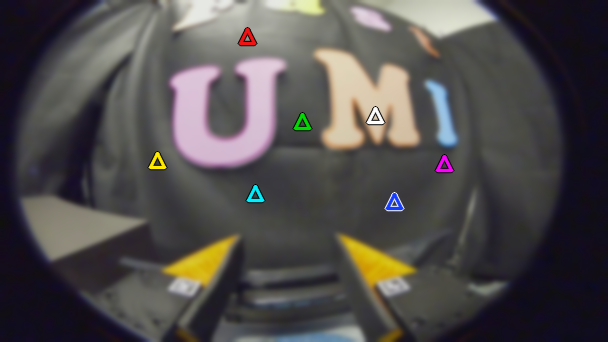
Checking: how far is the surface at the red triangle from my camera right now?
14.7 inches.
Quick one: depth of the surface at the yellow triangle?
13.6 inches.
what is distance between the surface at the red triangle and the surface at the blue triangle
26.2 inches.
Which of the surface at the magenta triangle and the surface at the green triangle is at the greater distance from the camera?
The surface at the magenta triangle.
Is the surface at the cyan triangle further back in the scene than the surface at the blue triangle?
No.
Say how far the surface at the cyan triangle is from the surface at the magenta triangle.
24.1 inches.
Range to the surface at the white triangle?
17.3 inches.
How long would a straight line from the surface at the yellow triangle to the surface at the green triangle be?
14.3 inches.
